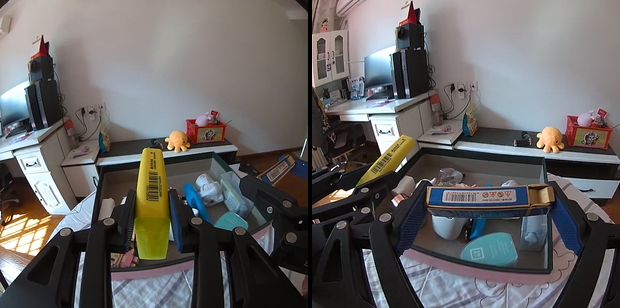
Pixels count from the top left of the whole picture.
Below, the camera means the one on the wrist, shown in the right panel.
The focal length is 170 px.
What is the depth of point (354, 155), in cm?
155.3
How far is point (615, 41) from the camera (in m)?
0.867
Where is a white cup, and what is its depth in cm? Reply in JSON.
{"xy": [449, 227], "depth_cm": 20.7}
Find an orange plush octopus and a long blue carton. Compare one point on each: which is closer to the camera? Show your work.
Orange plush octopus: at (551, 139), depth ~ 104.4 cm
Long blue carton: at (488, 195), depth ~ 9.5 cm
Comparison: 9.5 < 104.4
Closer to the camera: long blue carton
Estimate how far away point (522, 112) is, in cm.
131.4
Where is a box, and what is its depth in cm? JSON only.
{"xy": [479, 270], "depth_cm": 14.8}
